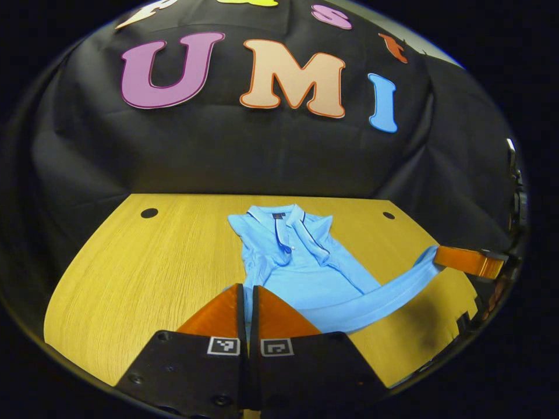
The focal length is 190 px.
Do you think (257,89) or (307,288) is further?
(257,89)

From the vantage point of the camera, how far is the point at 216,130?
1.462 ft

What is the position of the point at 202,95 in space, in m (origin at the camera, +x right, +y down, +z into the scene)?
(-0.185, -0.344, 0.369)

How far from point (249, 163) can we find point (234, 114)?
0.174 m

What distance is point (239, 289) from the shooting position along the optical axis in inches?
4.90

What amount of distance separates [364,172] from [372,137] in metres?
0.157

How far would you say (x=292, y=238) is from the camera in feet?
1.383

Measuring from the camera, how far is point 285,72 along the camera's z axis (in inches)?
15.12

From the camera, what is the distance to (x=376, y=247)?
439mm

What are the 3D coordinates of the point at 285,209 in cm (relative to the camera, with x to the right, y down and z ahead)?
(1.7, -0.1, 54.9)

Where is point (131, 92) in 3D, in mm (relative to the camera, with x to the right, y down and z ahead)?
(-379, -374, 280)

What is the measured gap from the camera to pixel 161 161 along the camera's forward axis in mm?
453

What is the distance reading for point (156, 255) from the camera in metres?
0.303

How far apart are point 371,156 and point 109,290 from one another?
0.866 metres

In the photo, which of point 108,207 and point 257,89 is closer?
point 257,89

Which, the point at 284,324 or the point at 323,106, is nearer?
the point at 284,324

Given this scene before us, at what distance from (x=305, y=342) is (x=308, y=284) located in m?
0.265

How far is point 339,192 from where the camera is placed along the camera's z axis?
68.6cm

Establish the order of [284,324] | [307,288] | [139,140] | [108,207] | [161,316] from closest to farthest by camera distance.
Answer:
[284,324]
[161,316]
[307,288]
[139,140]
[108,207]

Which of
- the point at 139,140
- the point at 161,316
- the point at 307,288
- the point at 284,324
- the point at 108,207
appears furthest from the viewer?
the point at 108,207

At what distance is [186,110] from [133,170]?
27.2cm

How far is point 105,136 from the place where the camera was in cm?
32.2

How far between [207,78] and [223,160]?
28.4 cm
